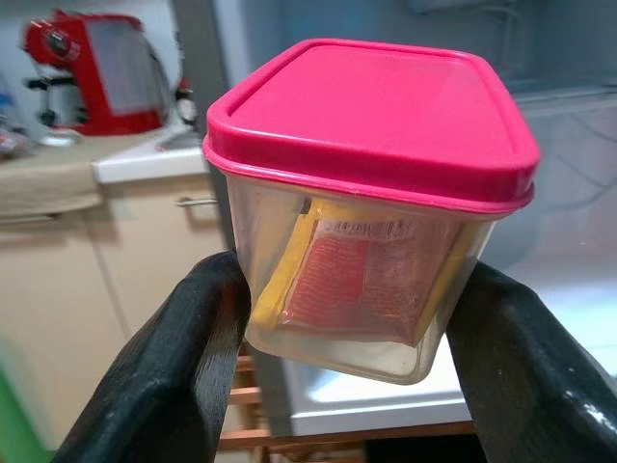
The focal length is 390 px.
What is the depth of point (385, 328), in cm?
9.6
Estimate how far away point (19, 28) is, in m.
1.013
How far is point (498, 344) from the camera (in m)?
0.071
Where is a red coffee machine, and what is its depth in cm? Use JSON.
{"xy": [103, 50], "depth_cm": 92.4}
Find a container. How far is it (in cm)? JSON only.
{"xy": [373, 159], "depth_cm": 6.3}
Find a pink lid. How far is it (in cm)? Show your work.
Pixel: (392, 122)
Edges: (220, 97), (534, 141)
Size in the image = √((534 - 220)² + (141 - 97)²) = 317 px
Physical size ≈ 6.1 cm
Depth = focal length · physical size / size in the image = 390 · 6.1 / 317 = 7.5 cm
